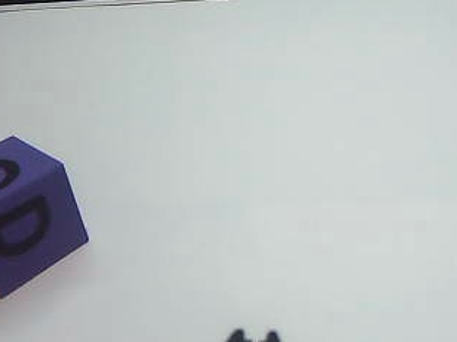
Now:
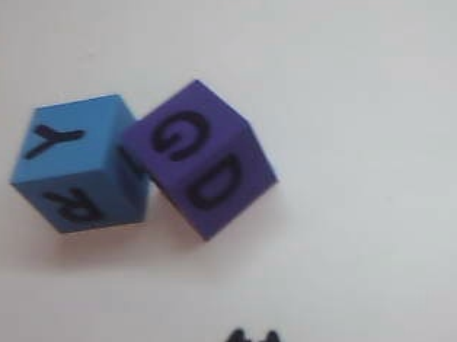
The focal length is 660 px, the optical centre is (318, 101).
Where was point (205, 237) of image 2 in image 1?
[0, 295]
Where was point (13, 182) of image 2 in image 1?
out of view
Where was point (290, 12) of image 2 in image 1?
[118, 111]
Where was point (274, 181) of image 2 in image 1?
[83, 239]
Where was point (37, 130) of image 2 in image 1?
out of view
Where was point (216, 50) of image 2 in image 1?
[38, 142]
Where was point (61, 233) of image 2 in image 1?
out of view
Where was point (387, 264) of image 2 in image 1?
[195, 298]
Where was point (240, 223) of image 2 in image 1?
[43, 279]
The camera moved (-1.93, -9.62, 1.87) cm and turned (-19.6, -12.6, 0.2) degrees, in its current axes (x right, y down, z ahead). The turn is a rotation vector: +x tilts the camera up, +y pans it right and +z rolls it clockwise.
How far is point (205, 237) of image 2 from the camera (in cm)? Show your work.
Same point in image 1: (0, 295)
Lens distortion: small
Corrected for the turn = (0, 295) rotated by (19.6, 12.6, -0.2) degrees = (173, 58)
Disparity in y = 58 - 237 = -179 px
Pixels from centre = 58 - 101 = -43 px
Depth = (focal length · move down - pixels from centre · move ahead) / disparity = (660 · (-9.62) - (-43) · 1.87) / (-179) = (-6349.2 - (-80.41)) / (-179) = -6268.79 / (-179) = 35.0 cm
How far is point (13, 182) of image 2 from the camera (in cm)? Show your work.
Same point in image 1: out of view, so can't triangulate
Estimated depth ≈ 33.6 cm
